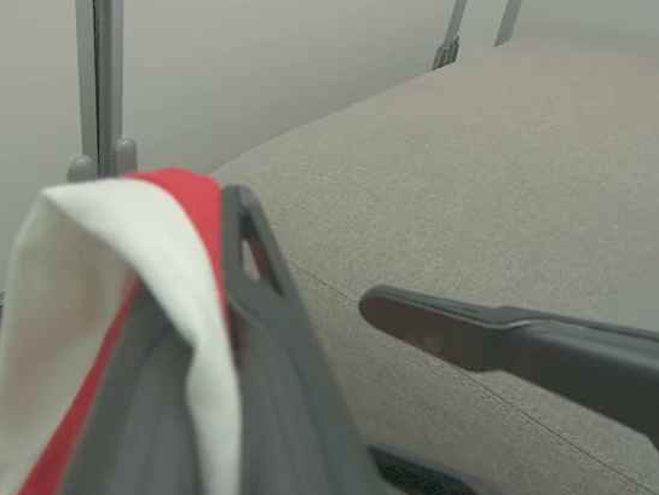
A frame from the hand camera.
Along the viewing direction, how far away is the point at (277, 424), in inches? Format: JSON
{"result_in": 2.6}
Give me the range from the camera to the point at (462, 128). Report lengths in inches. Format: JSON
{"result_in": 27.5}
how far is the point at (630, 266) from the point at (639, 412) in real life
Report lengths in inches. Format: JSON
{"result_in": 17.0}
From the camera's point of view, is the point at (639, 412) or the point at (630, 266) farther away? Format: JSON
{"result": "point at (630, 266)"}
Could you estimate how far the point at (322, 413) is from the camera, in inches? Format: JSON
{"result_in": 2.6}
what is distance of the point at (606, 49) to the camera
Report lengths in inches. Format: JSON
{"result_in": 42.1}
